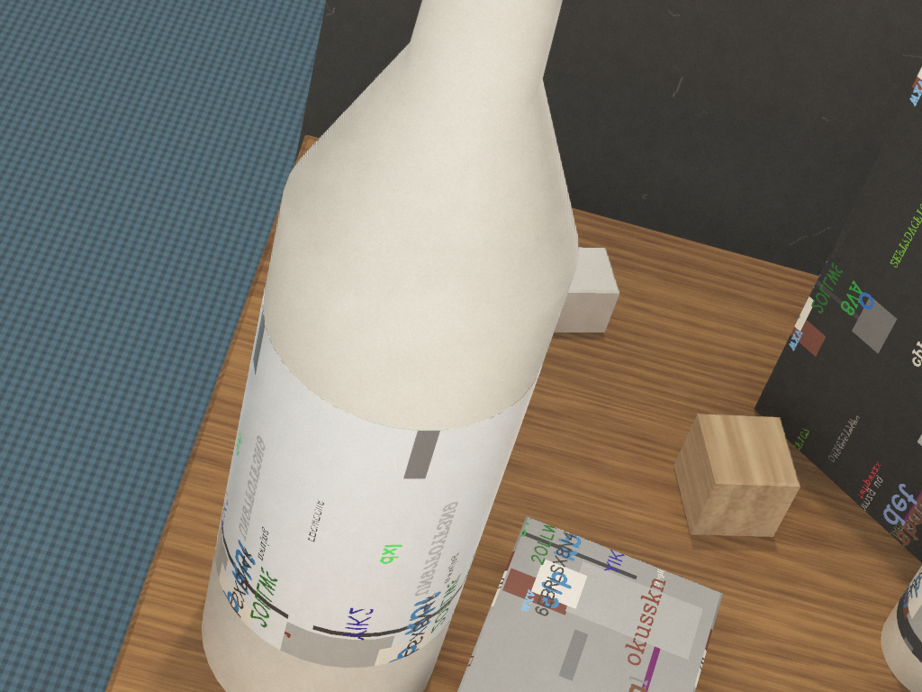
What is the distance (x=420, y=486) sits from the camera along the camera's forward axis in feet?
1.644

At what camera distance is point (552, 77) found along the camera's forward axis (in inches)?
32.76

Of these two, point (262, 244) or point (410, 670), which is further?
point (262, 244)

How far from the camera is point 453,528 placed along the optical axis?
20.67 inches

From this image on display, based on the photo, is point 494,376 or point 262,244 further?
point 262,244

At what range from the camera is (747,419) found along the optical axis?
2.218 feet

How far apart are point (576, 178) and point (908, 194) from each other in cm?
26.3

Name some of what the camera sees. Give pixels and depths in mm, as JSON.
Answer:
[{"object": "cube", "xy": [736, 475], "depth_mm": 657}]

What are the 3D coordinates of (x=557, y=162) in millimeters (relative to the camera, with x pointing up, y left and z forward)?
(44, -23, 463)

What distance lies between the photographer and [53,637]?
4.619 ft

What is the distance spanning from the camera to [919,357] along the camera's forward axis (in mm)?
650

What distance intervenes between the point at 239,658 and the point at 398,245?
0.182 metres

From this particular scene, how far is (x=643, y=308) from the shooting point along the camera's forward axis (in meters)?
0.748

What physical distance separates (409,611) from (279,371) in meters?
0.094

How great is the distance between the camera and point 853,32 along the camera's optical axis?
2.591 ft

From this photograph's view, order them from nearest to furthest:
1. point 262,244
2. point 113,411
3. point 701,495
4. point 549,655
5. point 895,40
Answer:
point 549,655
point 701,495
point 895,40
point 113,411
point 262,244

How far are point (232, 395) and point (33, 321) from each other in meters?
0.972

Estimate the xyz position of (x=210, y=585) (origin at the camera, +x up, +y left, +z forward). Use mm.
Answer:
(-73, 77, 590)
